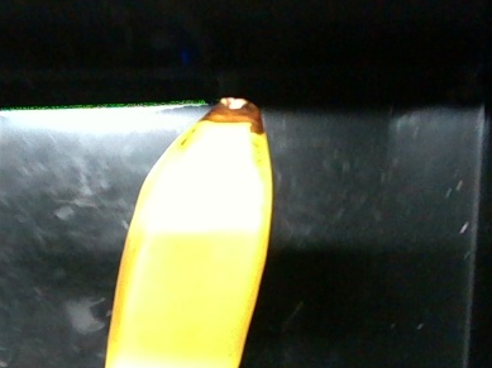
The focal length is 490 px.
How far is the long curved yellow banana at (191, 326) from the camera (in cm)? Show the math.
Actual span ≈ 3.3 cm
Edge pixels: (112, 311), (245, 337)
Span in pixels = √((245 - 112)² + (337 - 311)²) = 136 px
Depth = focal length × actual span / span in pixels = 490 × 3.3 / 136 = 11.9 cm
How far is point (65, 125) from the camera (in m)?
0.151
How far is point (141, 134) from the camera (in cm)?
15.1
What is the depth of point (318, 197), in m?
0.154
